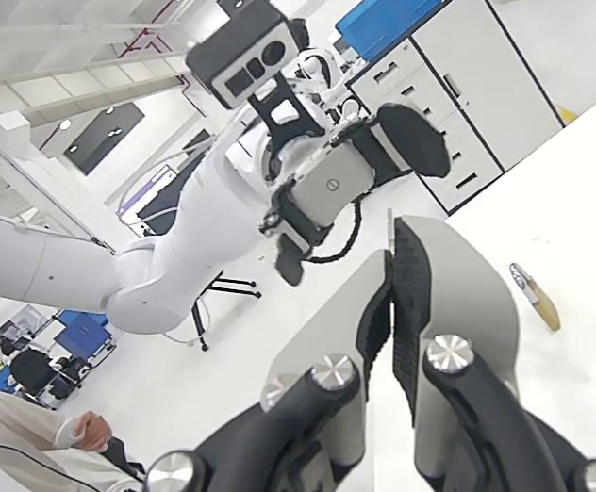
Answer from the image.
I'm trying to figure out how much farther back pixel (143, 150) is than the small brass padlock at pixel (537, 297). Any idea? A rough figure will do. Write numbers in words.

five hundred eighty-three centimetres

hey which is further back, pixel (98, 137) or pixel (587, 389)

pixel (98, 137)

What's farther from the viewpoint: pixel (190, 112) or pixel (461, 59)?

pixel (190, 112)

pixel (25, 121) further from lens than pixel (344, 344)

yes

how far pixel (461, 59) from the small brass padlock at pixel (537, 297)
A rough figure will do. Write numbers in words.

two hundred ten centimetres

